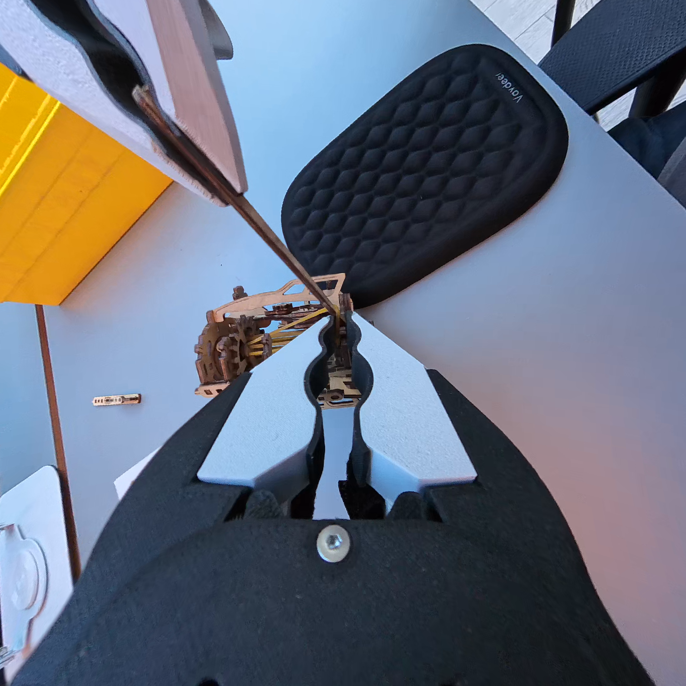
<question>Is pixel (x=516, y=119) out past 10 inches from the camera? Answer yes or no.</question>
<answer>no</answer>
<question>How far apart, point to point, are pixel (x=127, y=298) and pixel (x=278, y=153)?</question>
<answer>approx. 9.3 inches</answer>
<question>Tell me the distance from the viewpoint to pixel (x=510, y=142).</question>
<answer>approx. 6.5 inches</answer>
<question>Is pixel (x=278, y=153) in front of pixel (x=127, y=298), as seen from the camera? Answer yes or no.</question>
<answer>yes</answer>
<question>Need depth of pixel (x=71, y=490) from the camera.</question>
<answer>approx. 13.3 inches</answer>
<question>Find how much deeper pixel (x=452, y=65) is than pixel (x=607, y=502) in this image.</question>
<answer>approx. 1.5 inches</answer>
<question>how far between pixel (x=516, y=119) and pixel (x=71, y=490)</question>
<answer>approx. 21.3 inches</answer>
